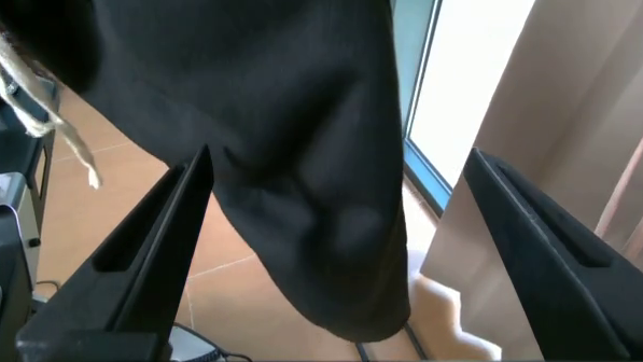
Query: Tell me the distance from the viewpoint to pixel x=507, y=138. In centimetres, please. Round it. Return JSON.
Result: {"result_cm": 72}
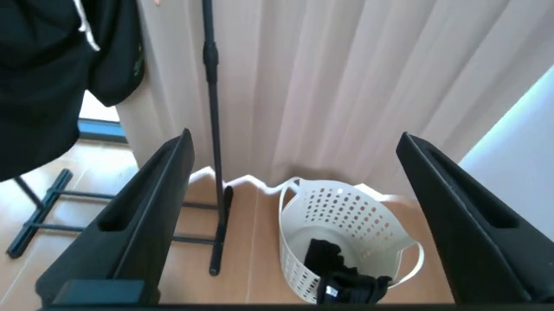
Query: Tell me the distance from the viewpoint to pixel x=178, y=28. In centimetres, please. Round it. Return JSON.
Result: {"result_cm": 85}
